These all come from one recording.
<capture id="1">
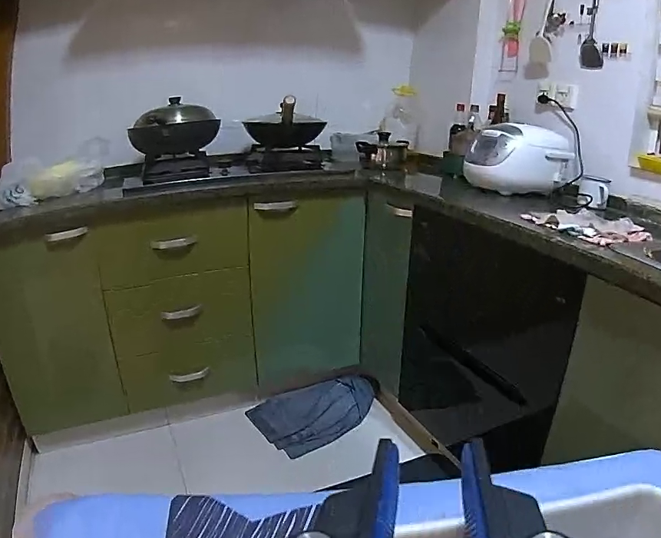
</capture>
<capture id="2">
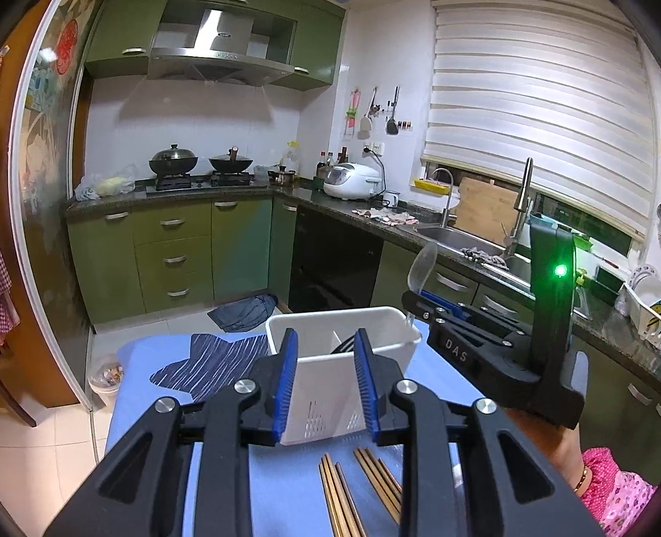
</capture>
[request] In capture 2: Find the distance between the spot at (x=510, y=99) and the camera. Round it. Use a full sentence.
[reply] The picture puts the spot at (x=510, y=99) at a depth of 0.9 meters.
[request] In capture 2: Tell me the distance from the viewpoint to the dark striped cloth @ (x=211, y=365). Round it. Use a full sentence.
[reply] The distance between the lens and the dark striped cloth @ (x=211, y=365) is 0.4 meters.
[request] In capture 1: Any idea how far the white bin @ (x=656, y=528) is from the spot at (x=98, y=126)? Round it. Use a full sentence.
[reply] Taking depth into account, the white bin @ (x=656, y=528) and the spot at (x=98, y=126) are 1.9 meters apart.
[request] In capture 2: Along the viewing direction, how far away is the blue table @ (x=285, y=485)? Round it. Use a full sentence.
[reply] The distance between the lens and the blue table @ (x=285, y=485) is 0.2 meters.
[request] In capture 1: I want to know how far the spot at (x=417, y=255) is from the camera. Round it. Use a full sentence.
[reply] The distance from the camera to the spot at (x=417, y=255) comes out to 1.3 meters.
